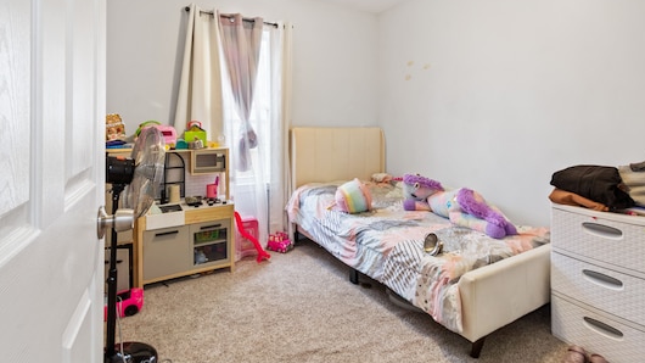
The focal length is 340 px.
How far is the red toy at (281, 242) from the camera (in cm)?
346.9
